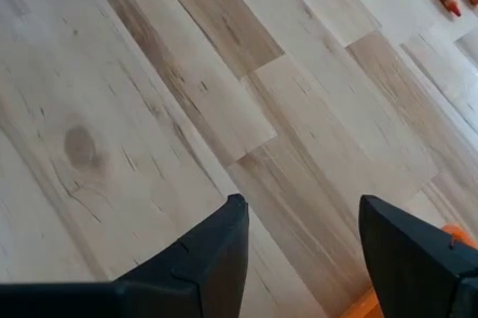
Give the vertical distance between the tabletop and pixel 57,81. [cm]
0.0

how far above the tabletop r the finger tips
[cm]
11.3

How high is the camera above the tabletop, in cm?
21.8

